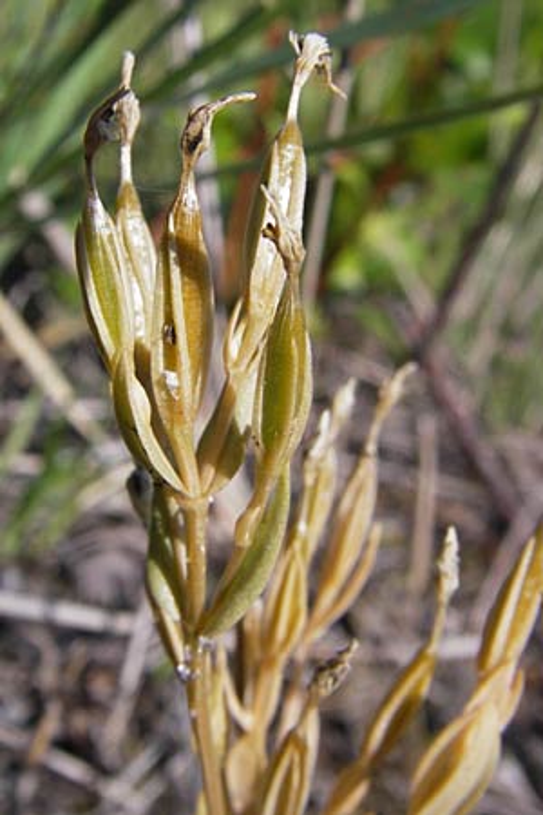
From the viewpoint of this photo, the dry seed pod located at (x=183, y=301) is four inches away.
Of the pair the pointed pod tip located at (x=203, y=124) and the spot at (x=321, y=457), the one farther out is the spot at (x=321, y=457).
From the viewpoint of this photo, the vertical stem located at (x=196, y=556) is four inches away.
A string stretched from the vertical stem located at (x=196, y=556) to the pointed pod tip located at (x=203, y=124) would measure one inch.
The camera is separated from the green seed capsule located at (x=104, y=279) by four inches.
Looking through the camera, the spot at (x=142, y=431) is about four inches away.
From the viewpoint of this photo, the spot at (x=161, y=459) is four inches away.
